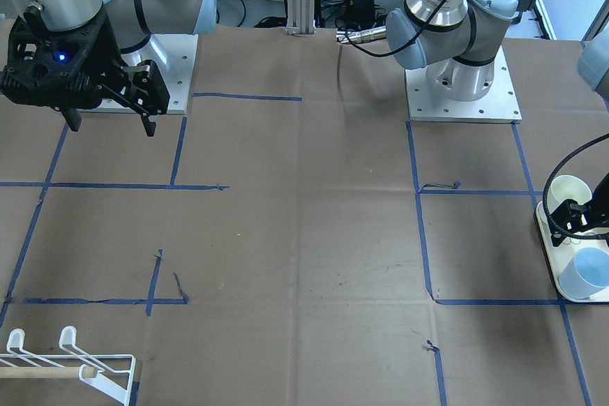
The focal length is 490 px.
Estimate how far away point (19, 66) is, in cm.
43.3
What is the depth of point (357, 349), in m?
0.819
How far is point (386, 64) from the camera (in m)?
1.143
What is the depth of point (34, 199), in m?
0.932
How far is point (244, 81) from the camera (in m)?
1.108
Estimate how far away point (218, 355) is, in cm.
80.1
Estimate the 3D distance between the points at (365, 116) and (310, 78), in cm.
16.8
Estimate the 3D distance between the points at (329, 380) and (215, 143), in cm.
54.4
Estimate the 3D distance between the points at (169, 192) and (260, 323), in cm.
32.6
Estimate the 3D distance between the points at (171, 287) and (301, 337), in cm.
24.6
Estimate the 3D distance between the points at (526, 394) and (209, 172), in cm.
71.0
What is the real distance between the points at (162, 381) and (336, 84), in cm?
72.6
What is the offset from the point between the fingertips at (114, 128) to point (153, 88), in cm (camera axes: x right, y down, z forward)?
7.7, -2.8, -7.4
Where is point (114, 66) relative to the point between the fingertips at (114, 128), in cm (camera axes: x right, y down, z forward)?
4.6, -4.4, -9.9
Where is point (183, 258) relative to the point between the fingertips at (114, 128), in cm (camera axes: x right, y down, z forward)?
0.1, 18.0, 27.3
